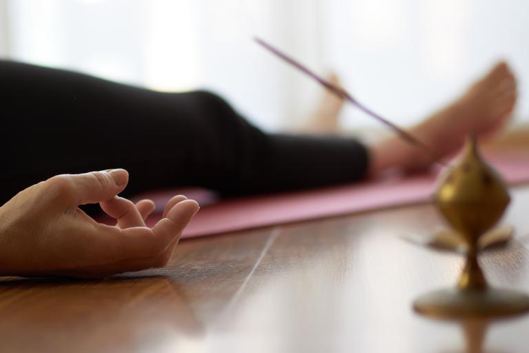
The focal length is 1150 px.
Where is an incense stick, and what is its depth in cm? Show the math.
Location: (350, 99)
Opposite edges: (255, 37), (444, 164)
Apparent size = √((444 − 255)² + (164 − 37)²) = 228 px
Physical size ≈ 19.0 cm
Distance = focal length × physical size ÷ apparent size = 1150 × 19.0 ÷ 228 = 95.8 cm
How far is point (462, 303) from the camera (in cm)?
86.1
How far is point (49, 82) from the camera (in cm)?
131.0
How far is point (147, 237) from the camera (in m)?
1.00
